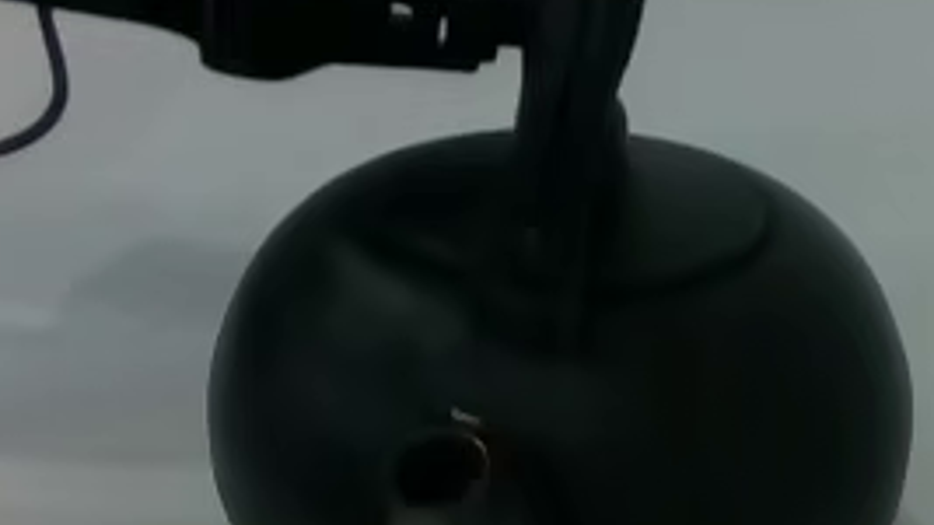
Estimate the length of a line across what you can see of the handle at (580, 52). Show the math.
Actual span ≈ 1.5 cm
Edge pixels: (531, 43), (627, 61)
Span in the image = √((627 − 531)² + (61 − 43)²) = 98 px
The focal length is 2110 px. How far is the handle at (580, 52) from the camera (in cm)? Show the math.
Distance from the camera = focal length × actual span ÷ span in the image = 2110 × 1.5 ÷ 98 = 32.3 cm
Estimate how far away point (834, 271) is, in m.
0.36
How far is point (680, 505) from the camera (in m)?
0.33
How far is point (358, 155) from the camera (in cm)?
57.1
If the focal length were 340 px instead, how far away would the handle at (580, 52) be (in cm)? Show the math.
Distance from the camera = focal length × actual span ÷ span in the image = 340 × 1.5 ÷ 98 = 5.2 cm
